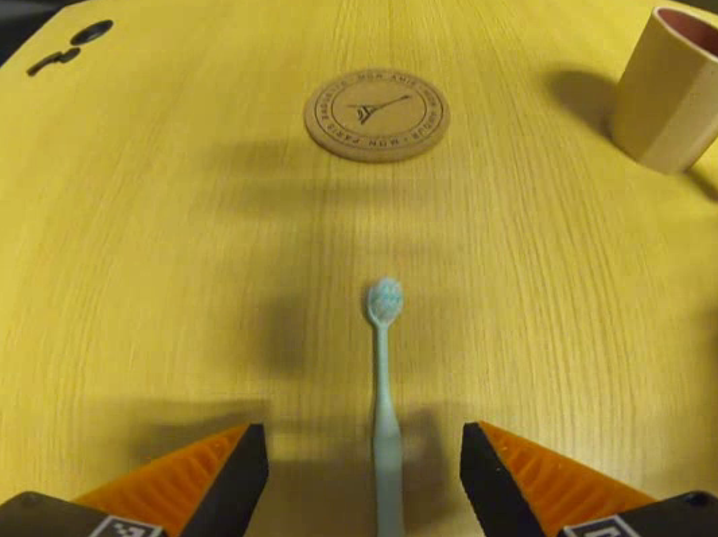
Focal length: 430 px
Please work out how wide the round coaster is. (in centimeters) 9.4 centimetres
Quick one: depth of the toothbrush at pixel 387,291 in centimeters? 20.3 centimetres
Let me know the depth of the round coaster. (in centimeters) 27.3 centimetres
